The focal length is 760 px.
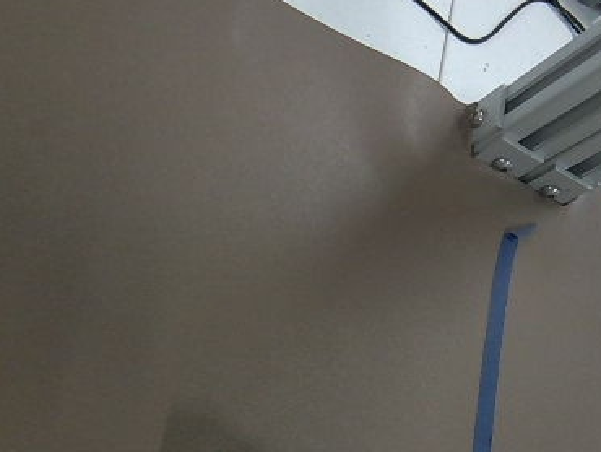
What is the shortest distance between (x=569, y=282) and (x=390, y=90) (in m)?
0.134

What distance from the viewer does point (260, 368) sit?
0.285 metres

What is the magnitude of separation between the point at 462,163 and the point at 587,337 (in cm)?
10.9

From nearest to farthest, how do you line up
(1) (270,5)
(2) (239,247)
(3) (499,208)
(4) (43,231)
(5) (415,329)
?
(4) (43,231) → (2) (239,247) → (5) (415,329) → (1) (270,5) → (3) (499,208)

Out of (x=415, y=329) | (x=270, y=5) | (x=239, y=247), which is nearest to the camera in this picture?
(x=239, y=247)

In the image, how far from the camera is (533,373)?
0.347m

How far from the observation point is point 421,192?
35.0cm

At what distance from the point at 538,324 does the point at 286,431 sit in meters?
0.146

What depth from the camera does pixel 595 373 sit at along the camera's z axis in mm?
365

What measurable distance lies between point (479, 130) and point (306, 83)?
90 millimetres

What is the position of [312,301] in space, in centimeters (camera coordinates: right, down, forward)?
(0.5, 3.1, 30.5)

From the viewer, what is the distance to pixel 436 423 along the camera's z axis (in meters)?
0.312

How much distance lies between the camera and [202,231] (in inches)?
11.53

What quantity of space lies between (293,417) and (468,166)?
0.157 meters

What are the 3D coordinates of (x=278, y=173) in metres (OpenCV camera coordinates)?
(-0.009, -0.022, 0.318)

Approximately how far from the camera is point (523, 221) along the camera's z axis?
0.375 m

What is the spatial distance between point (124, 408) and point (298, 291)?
0.269 feet

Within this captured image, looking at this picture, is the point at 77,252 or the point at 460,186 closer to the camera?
the point at 77,252

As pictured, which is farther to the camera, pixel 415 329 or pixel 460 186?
pixel 460 186

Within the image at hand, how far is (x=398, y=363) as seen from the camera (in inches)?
12.35

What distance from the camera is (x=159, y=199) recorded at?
29.0 centimetres

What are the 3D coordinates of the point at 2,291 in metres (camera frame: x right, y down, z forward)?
(-0.096, 0.022, 0.253)

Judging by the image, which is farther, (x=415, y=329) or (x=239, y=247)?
(x=415, y=329)
